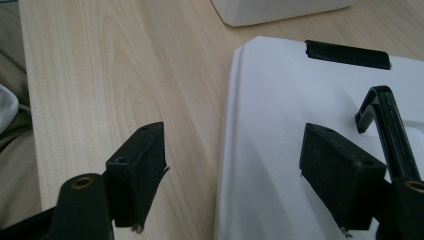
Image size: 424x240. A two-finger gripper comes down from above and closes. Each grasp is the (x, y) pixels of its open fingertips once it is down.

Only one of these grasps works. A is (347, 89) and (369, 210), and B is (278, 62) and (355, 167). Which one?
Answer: A

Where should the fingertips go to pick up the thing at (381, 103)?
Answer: [[328, 136], [378, 146]]

